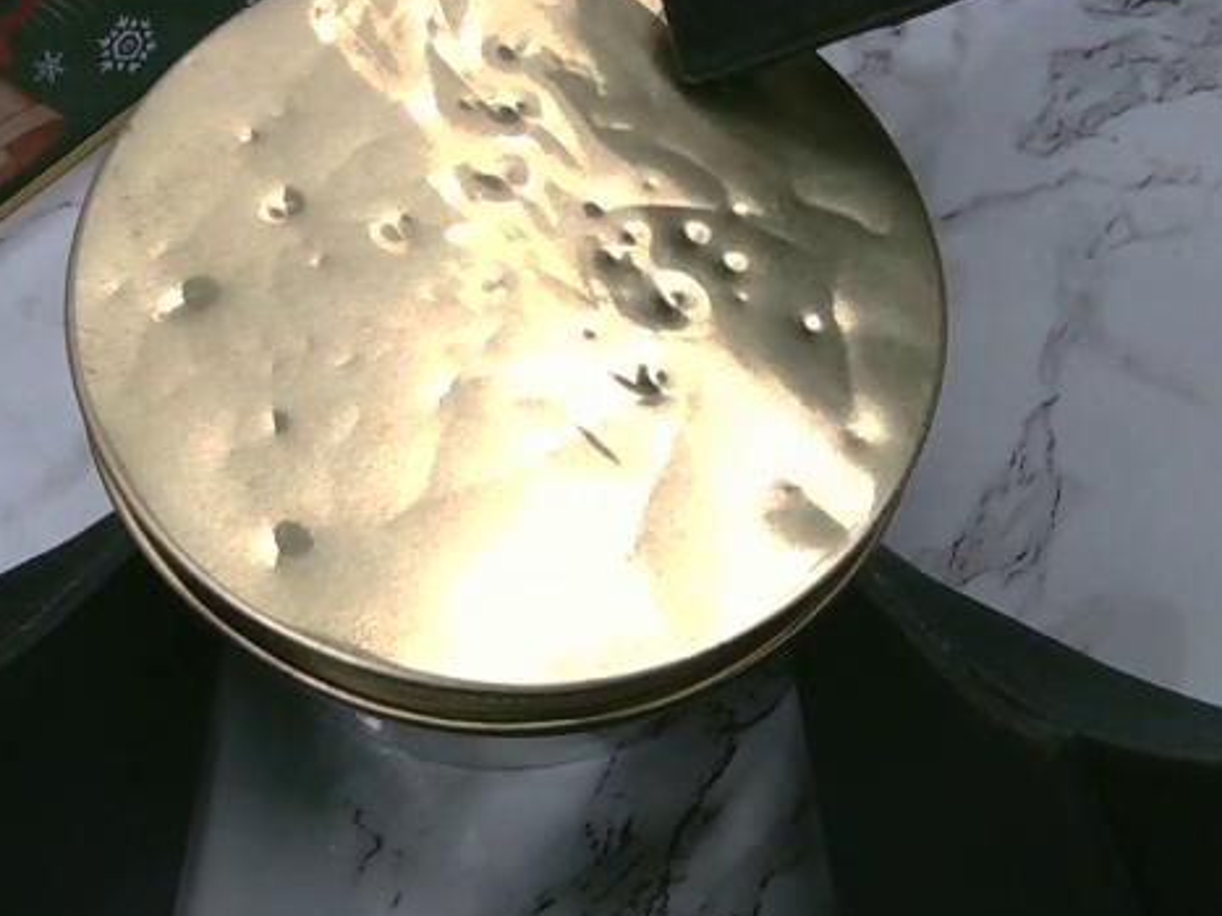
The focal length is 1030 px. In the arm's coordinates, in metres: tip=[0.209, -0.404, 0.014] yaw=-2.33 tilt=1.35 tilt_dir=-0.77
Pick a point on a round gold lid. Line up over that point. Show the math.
Round gold lid: pixel (508, 357)
Going straight down, the gripper lands at: (528, 526)
Offset right in the image ≈ -0.002 m
Offset up in the image ≈ -0.006 m (as if seen from straight overhead; perspective puts the point's pixel above the landing spot)
Image right, in the arm's axes = (cos(yaw), sin(yaw)) = (cos(-2.33), sin(-2.33)) = (-0.688, -0.725)
Image up, in the arm's axes = (-sin(yaw), cos(yaw)) = (0.725, -0.688)
Move = offset right · image right + offset up · image up = -0.002 · (-0.688, -0.725) + (-0.006) · (0.725, -0.688) = (-0.003, 0.006) m
Target = tip + move = (0.209, -0.404) + (-0.003, 0.006) = (0.206, -0.398) m
Distance to move = √((-0.003)² + 0.006²) = 0.007 m
Lined up before moving (within 0.02 m)? 0.007 < 0.02, so yes
